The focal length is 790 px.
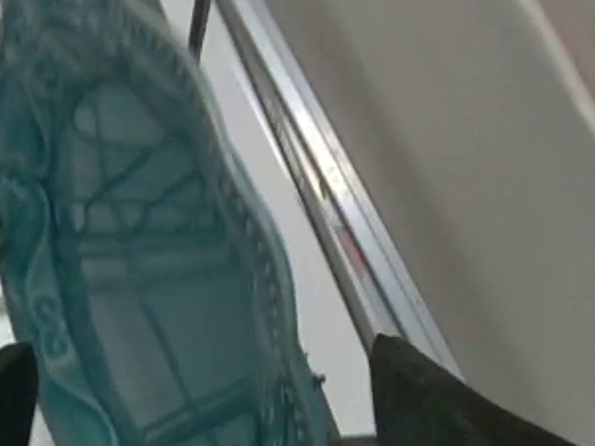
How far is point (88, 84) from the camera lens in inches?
8.81

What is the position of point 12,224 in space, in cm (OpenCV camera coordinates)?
(-10.8, 0.1, 28.8)

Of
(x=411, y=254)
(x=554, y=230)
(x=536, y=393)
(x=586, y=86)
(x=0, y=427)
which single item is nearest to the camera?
(x=0, y=427)

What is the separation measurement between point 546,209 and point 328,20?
0.539 ft

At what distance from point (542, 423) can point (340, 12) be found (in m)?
0.224

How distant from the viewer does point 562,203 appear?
0.309m

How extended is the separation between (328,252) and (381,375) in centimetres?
26.3

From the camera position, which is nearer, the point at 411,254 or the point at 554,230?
the point at 554,230

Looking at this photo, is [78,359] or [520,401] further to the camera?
[520,401]

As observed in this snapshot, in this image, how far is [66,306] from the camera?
289 mm

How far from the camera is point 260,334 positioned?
0.539 feet

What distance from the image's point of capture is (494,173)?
1.114ft

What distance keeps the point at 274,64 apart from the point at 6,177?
0.193 m

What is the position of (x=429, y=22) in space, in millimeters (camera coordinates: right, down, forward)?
(55, -85, 342)

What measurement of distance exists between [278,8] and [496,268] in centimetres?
19.2

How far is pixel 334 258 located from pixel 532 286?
0.099 meters

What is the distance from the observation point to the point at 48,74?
244 millimetres

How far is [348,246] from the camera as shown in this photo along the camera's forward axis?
0.406m

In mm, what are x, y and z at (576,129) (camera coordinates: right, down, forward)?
(98, -33, 287)

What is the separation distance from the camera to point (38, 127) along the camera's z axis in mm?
267

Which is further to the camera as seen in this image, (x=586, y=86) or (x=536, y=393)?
(x=536, y=393)

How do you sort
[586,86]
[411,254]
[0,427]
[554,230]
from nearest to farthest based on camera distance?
[0,427] < [586,86] < [554,230] < [411,254]

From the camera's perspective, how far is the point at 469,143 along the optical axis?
1.146 feet
